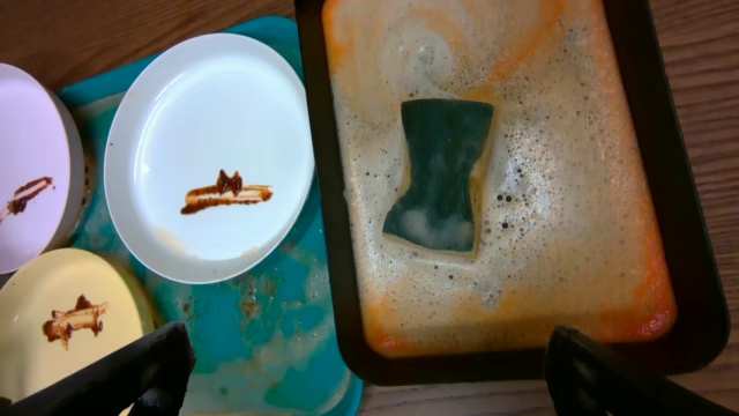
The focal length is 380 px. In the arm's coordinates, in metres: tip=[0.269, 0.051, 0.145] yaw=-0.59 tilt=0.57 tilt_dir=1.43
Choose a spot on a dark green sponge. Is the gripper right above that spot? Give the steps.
Dark green sponge: at (430, 218)
Going straight down, the gripper lands at: (429, 279)
Gap right in the image ≈ 0.003 m
Gap up in the image ≈ 0.037 m
Image right, in the arm's axes = (cos(yaw), sin(yaw)) = (cos(-0.59), sin(-0.59)) = (0.831, -0.556)
Image up, in the arm's axes = (-sin(yaw), cos(yaw)) = (0.556, 0.831)
Move = gap right * image right + gap up * image up = 0.003 * (0.831, -0.556) + 0.037 * (0.556, 0.831) = (0.023, 0.029) m
New position = tip + move = (0.269, 0.051) + (0.023, 0.029) = (0.292, 0.080) m
Distance to move = sqrt(0.023^2 + 0.029^2) = 0.037 m
Lined up (within 0.02 m)? 0.037 >= 0.02, so no
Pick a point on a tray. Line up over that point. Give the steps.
Tray: at (684, 351)
Going straight down, the gripper lands at: (429, 279)
Gap right in the image ≈ 0.122 m
Gap up in the image ≈ -0.027 m
Image right, in the arm's axes = (cos(yaw), sin(yaw)) = (cos(-0.59), sin(-0.59)) = (0.831, -0.556)
Image up, in the arm's axes = (-sin(yaw), cos(yaw)) = (0.556, 0.831)
Move = gap right * image right + gap up * image up = 0.122 * (0.831, -0.556) + (-0.027) * (0.556, 0.831) = (0.086, -0.090) m
New position = tip + move = (0.269, 0.051) + (0.086, -0.090) = (0.355, -0.039) m
Distance to move = sqrt(0.086^2 + (-0.090)^2) = 0.124 m
Lined up to begin with (within 0.02 m)? 0.124 >= 0.02, so no
